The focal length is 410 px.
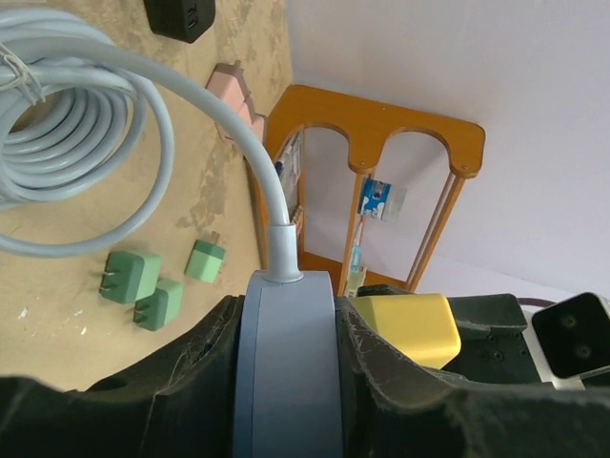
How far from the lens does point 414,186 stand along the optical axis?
760mm

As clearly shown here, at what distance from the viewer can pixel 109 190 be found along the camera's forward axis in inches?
12.82

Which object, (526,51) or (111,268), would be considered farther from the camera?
(526,51)

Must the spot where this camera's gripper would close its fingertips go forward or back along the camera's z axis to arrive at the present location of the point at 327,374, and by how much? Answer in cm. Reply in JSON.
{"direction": "back", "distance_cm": 4.0}

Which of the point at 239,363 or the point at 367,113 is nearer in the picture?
the point at 239,363

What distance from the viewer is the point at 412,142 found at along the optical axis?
0.672 m

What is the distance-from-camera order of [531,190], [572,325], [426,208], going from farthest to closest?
[426,208], [531,190], [572,325]

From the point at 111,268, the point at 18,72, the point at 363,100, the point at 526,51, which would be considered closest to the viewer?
the point at 18,72

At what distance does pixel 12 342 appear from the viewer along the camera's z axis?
27.5cm

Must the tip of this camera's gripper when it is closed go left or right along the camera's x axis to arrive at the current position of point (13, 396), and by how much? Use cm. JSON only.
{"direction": "left", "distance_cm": 1.8}

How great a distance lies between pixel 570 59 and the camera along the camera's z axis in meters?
0.474

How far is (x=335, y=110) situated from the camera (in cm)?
62.1

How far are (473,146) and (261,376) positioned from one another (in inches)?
21.73

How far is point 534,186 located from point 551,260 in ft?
0.820

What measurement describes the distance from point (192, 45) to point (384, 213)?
16.73 inches

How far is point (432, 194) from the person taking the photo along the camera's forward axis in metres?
0.761

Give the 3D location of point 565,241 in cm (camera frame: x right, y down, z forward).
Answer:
(49.9, 2.5, 77.0)

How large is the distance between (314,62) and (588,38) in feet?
1.162

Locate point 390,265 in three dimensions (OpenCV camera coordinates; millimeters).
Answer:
(214, 92, 1024)

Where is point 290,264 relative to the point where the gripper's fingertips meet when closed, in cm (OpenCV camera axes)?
(0.1, -1.5, -1.3)

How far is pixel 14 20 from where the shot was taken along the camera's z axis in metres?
0.183

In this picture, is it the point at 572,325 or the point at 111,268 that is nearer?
the point at 572,325

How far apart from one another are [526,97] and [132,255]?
51.8 centimetres

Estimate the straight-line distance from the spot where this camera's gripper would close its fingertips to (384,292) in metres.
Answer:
0.052

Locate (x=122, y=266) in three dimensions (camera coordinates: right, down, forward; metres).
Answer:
(-0.153, 0.032, 0.345)

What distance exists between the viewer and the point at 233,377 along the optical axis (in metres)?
0.103

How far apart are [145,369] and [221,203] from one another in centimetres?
46.9
